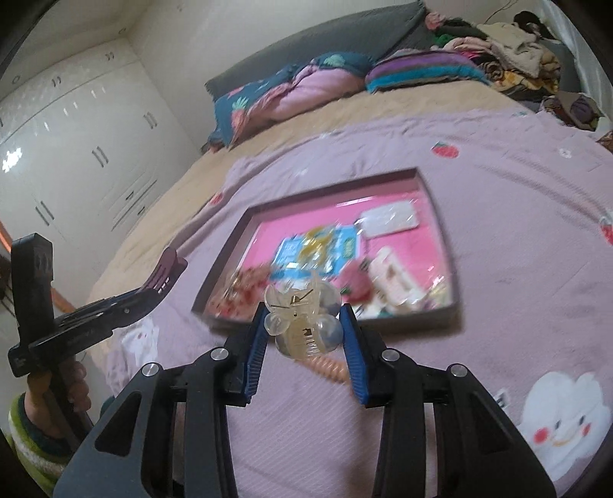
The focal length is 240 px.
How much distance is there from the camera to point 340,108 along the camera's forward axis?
2.945ft

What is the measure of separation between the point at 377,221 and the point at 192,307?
0.885 feet

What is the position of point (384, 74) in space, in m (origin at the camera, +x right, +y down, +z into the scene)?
(0.381, -0.847, 0.844)

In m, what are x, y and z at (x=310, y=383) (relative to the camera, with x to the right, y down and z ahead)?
(0.005, 0.124, 0.197)

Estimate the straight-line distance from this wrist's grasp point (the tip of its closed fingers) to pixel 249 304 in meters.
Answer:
0.161

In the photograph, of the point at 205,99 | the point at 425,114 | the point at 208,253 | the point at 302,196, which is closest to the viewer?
the point at 302,196

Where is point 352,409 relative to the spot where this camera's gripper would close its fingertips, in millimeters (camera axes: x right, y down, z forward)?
(39, 98, 35)

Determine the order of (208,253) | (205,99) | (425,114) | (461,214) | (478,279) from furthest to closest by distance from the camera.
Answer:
(205,99), (425,114), (208,253), (461,214), (478,279)

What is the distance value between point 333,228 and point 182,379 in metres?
0.291

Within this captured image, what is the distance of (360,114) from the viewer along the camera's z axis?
0.717 meters

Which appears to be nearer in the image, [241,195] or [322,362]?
[322,362]

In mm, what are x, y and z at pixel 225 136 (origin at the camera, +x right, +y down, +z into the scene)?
(-493, -719, 1281)

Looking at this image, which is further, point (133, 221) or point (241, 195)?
point (133, 221)

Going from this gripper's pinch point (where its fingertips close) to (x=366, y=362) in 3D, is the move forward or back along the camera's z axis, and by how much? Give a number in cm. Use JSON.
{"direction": "back", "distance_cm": 5.7}

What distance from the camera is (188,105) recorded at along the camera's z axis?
7.029 ft

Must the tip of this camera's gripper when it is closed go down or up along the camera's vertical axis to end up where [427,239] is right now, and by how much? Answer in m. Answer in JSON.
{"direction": "up", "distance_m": 0.051}

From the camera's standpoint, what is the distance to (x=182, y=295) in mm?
383

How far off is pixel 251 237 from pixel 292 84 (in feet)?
3.763

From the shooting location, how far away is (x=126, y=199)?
177.6 centimetres

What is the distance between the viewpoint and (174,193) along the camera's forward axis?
1147 millimetres

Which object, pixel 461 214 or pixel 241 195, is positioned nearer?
pixel 461 214

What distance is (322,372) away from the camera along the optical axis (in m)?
0.195

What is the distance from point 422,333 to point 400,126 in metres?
0.520

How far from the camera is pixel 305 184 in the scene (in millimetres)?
462

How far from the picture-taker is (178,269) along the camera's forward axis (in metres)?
0.213

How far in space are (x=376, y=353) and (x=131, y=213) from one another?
2489mm

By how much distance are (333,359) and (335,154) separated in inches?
17.71
